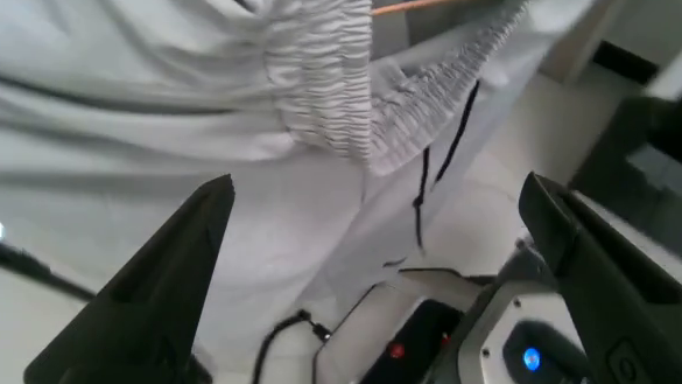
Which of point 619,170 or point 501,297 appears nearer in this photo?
point 501,297

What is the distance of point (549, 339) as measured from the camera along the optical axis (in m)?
0.359

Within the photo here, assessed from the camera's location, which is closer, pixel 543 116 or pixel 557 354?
pixel 557 354

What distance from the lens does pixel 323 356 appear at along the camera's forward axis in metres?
0.754

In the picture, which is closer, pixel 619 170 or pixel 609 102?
pixel 619 170

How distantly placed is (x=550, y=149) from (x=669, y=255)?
103.8 centimetres

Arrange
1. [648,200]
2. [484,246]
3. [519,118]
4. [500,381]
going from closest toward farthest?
[500,381], [648,200], [484,246], [519,118]

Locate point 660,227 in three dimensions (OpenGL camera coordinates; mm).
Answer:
(360, -39, -415)

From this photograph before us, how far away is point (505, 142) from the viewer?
4.412ft

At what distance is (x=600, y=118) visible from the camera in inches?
55.23

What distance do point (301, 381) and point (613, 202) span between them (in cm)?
82.4

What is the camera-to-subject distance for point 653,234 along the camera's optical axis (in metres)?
0.410

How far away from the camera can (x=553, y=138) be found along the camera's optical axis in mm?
1358

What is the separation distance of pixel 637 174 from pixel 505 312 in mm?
255

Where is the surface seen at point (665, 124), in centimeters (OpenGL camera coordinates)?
(39.5, 8.3, -45.0)

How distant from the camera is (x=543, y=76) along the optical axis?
1507 mm

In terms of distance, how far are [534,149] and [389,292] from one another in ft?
2.823

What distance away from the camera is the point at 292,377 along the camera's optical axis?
0.967 m

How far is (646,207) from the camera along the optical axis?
425mm

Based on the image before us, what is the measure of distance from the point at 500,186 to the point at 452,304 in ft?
1.986

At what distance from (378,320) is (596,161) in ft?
1.653

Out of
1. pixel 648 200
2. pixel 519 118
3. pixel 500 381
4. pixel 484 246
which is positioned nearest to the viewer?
pixel 500 381

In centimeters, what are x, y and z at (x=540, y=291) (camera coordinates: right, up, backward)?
(20.3, -10.1, -37.8)
